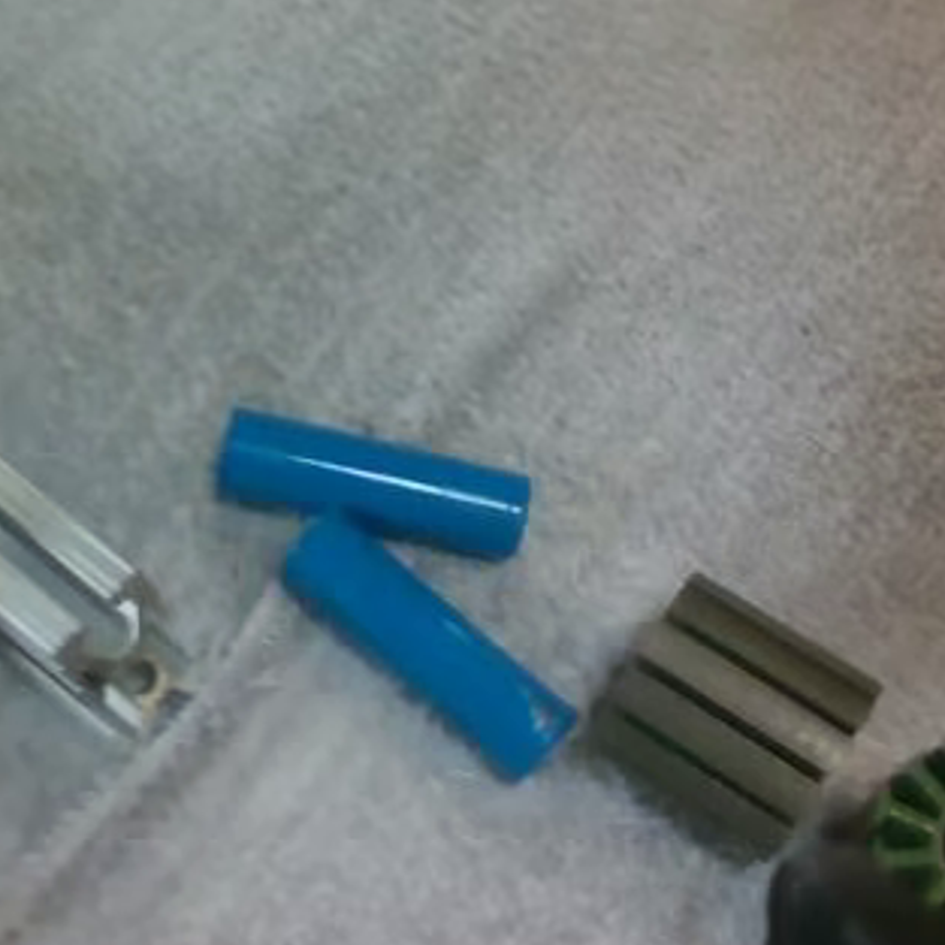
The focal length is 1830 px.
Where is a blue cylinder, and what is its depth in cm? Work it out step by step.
Location: (342, 572)
Edge pixels: (303, 537), (548, 752)
Span in the image = √((548 − 303)² + (752 − 537)²) = 326 px
Actual span ≈ 6.4 cm
Depth = focal length × actual span ÷ span in the image = 1830 × 6.4 ÷ 326 = 35.9 cm
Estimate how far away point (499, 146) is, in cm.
44.3
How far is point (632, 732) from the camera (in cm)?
34.4
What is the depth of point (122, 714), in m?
0.356
